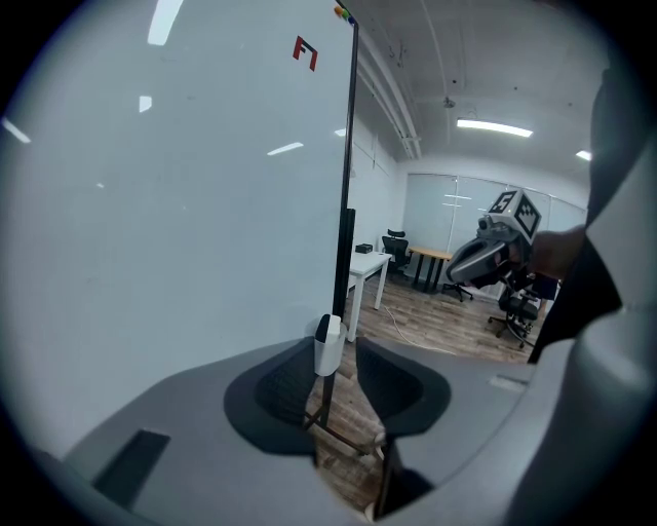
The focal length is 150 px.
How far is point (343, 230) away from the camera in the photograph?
12.31 inches

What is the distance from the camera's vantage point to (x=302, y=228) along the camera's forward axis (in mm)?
221

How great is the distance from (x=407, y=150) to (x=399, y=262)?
238.4cm

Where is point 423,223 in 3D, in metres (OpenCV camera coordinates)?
(2.053, -0.870, 3.091)

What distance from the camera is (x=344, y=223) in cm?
30.9

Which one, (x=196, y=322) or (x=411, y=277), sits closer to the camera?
(x=196, y=322)

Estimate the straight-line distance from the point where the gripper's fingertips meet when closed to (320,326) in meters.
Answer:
0.18

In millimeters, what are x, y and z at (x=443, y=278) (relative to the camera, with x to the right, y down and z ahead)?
(2448, 355, 2917)

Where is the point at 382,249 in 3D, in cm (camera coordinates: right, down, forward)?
(109.5, -28.6, 319.5)

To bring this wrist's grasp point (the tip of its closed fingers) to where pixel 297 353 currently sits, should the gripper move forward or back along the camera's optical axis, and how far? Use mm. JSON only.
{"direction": "back", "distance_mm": 30}

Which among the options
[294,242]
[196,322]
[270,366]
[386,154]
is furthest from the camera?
[386,154]

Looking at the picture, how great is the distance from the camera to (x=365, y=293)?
2517mm

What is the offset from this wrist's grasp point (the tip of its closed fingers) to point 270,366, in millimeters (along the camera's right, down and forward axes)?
(-37, -3, -46)

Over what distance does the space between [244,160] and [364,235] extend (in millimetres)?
2436

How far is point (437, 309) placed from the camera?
2.08m

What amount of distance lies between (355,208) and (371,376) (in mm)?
2189

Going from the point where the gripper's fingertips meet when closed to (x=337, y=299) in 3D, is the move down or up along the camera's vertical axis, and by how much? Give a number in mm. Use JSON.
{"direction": "down", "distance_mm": 33}

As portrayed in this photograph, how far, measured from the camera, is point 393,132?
2.69 m

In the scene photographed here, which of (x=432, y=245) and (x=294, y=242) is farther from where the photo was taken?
(x=432, y=245)

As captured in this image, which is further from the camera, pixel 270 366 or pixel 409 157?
pixel 409 157

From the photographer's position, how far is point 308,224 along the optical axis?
0.23m

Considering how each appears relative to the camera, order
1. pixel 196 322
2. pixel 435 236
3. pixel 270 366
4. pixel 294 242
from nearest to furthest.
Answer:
pixel 270 366 < pixel 196 322 < pixel 294 242 < pixel 435 236

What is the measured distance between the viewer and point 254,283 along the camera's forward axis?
174mm

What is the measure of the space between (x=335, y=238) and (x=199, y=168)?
239mm

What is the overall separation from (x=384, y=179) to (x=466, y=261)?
9.944 ft

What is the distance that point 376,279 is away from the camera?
3053 mm

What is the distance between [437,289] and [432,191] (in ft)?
6.88
